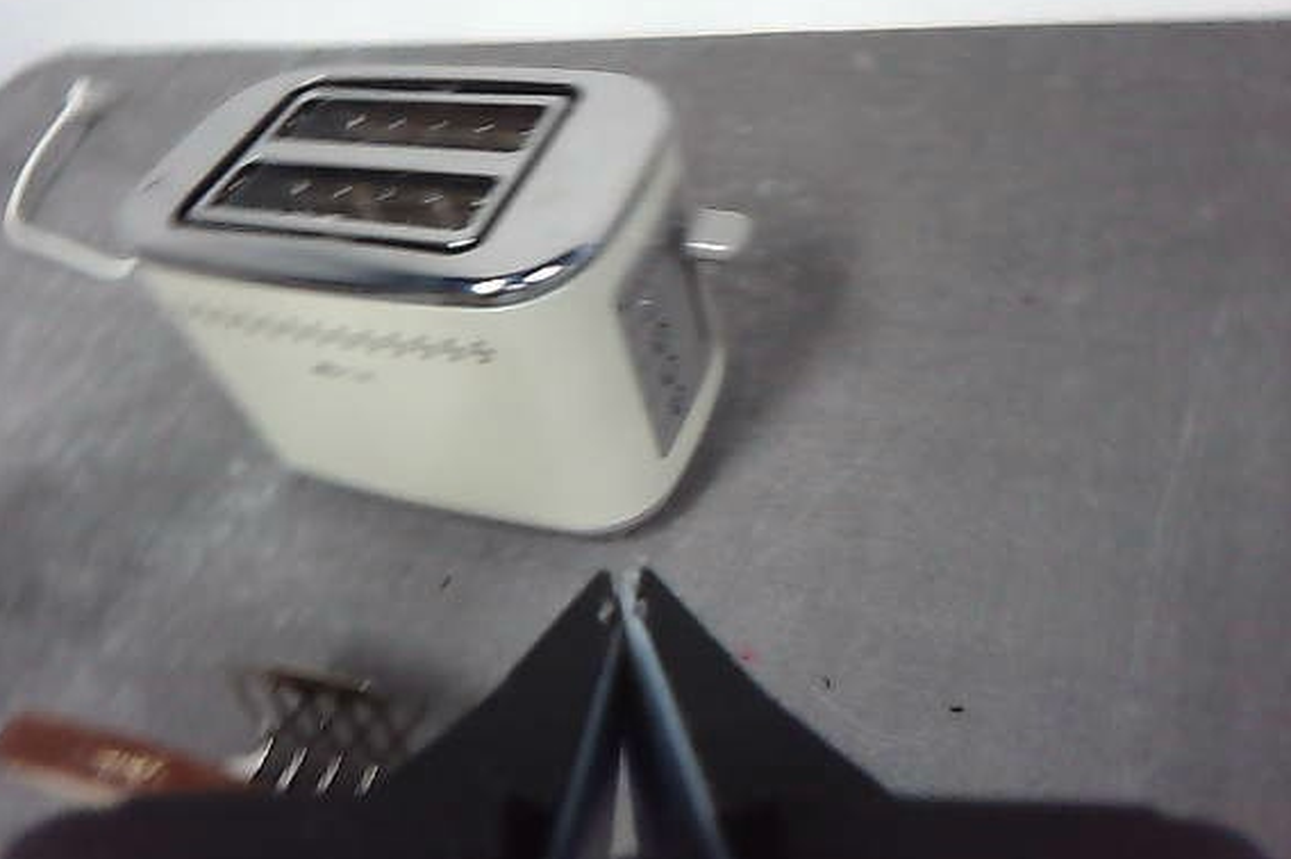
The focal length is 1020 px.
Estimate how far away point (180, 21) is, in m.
0.991
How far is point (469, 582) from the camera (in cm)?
50.8
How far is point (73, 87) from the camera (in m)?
0.955
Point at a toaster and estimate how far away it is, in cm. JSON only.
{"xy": [428, 267], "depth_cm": 38.6}
